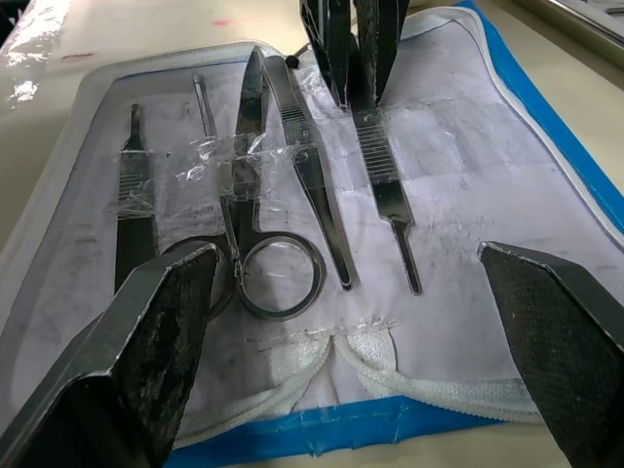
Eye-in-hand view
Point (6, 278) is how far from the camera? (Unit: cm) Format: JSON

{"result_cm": 11.1}

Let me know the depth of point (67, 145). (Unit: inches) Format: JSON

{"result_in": 5.9}

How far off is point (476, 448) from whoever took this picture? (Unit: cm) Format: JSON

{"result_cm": 7.8}

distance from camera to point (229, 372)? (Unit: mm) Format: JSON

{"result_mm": 88}

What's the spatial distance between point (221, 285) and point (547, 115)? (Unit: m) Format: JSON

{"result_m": 0.127}

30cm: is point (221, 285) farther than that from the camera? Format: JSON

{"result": false}

